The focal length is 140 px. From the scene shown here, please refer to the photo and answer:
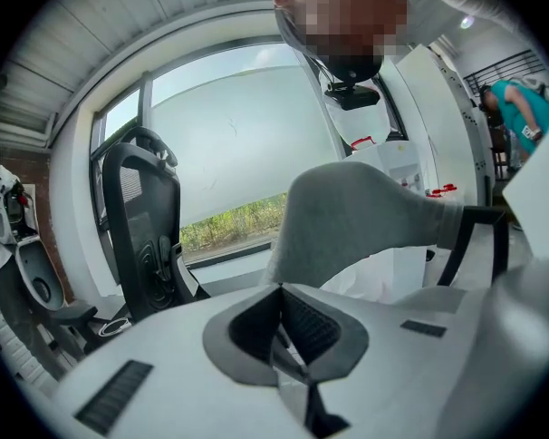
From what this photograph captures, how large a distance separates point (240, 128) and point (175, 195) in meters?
0.782

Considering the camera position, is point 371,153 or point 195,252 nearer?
point 371,153

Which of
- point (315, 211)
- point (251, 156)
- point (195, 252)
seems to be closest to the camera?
point (315, 211)

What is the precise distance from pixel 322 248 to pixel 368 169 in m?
0.248

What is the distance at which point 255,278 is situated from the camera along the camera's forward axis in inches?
32.07

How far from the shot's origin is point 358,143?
19.98 inches

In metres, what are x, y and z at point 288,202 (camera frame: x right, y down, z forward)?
(0.031, -0.037, 0.300)

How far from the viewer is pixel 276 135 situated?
39.53 inches

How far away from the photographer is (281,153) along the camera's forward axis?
1.029m

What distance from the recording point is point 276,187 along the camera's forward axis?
106.5cm

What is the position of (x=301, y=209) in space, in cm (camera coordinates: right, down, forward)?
(5.9, -2.3, 29.7)

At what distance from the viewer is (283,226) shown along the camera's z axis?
0.278 metres

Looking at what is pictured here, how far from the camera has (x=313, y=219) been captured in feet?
0.981

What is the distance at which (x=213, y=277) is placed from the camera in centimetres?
83.7

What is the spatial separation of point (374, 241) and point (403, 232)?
0.286 feet

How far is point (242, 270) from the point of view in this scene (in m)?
0.845

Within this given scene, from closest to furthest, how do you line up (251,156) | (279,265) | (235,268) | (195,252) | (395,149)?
(279,265) → (395,149) → (235,268) → (251,156) → (195,252)

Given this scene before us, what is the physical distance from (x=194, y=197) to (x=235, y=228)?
0.430m

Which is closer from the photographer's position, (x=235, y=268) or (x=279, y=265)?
(x=279, y=265)

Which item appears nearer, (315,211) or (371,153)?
(315,211)

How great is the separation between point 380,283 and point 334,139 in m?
1.118

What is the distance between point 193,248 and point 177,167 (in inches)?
28.62

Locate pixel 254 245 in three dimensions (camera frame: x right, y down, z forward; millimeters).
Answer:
(-161, 205, 1060)
